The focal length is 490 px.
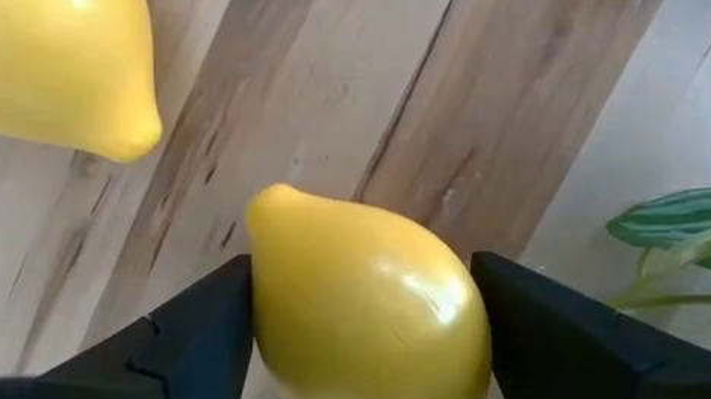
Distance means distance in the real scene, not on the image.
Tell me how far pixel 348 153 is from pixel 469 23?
0.130 ft

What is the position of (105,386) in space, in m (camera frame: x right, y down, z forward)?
(-0.024, 0.018, 0.045)

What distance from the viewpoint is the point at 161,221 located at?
0.371ft

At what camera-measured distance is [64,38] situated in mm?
75

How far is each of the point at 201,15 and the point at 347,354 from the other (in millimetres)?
77

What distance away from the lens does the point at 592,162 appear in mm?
119

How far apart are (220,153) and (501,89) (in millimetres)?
66

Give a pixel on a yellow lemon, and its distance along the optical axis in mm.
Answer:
[369,322], 81 mm

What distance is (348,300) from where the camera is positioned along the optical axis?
8.2 cm

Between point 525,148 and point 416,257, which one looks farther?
point 525,148

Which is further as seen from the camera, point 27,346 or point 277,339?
point 27,346

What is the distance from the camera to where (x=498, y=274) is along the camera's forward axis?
95 mm

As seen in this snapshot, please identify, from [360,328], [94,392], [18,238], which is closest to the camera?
[94,392]

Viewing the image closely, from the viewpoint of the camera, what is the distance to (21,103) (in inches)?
3.00

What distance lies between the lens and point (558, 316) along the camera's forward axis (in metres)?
0.076

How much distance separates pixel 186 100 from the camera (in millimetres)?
108

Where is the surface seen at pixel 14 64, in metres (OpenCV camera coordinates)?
(-0.054, -0.021, 0.073)

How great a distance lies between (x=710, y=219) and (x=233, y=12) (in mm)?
121
